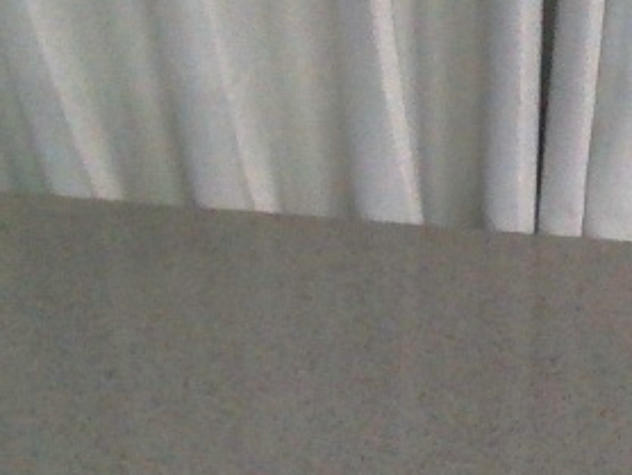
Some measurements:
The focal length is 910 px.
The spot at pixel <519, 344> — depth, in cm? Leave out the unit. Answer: 53.2
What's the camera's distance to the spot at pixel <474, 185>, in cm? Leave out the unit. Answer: 68.0
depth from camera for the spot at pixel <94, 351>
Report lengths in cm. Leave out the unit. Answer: 57.7
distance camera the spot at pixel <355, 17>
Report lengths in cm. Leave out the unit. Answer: 62.1
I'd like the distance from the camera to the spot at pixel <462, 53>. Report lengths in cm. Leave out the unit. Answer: 63.6
